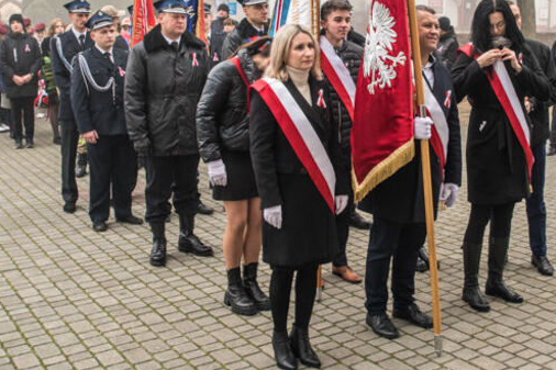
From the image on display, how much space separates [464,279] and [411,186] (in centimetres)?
147

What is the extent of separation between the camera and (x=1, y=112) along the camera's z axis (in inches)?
572

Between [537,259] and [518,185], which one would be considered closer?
[518,185]

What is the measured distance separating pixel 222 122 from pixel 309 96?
1.13 metres

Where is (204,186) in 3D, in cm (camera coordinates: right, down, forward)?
(-89, 0, 945)

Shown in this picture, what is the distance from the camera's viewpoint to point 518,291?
18.1 ft

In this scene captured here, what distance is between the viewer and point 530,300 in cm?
535

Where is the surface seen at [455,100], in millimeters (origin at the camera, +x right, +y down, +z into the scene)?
(1237, -586, 5001)

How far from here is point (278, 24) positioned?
588 cm

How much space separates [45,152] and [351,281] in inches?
298

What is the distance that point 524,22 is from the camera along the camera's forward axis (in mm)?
17948

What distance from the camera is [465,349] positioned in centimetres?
459

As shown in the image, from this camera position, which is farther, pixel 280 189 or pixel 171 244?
pixel 171 244

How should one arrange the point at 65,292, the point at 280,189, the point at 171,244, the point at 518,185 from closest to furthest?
the point at 280,189 < the point at 518,185 < the point at 65,292 < the point at 171,244

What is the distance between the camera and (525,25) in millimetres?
18027

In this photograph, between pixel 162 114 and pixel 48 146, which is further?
pixel 48 146

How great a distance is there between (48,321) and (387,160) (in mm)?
2666

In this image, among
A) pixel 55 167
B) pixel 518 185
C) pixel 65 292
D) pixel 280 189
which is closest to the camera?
pixel 280 189

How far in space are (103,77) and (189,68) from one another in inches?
49.1

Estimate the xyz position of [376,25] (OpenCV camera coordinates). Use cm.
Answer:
(61, -100, 450)

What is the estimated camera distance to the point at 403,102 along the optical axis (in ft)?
14.0

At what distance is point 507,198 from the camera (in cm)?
499

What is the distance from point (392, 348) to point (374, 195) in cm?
96
